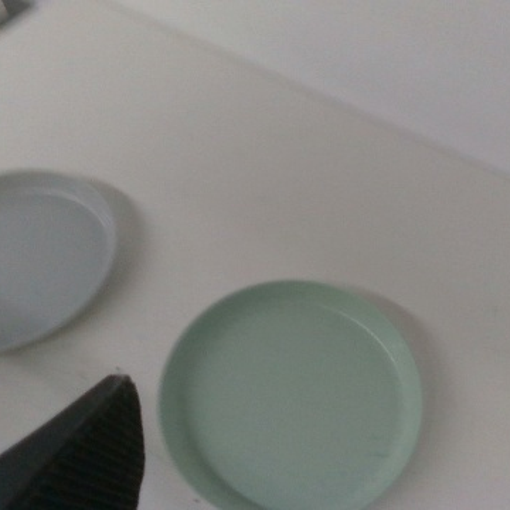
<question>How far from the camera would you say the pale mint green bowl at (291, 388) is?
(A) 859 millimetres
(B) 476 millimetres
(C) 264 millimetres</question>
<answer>B</answer>
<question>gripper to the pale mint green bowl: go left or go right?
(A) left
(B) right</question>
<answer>A</answer>
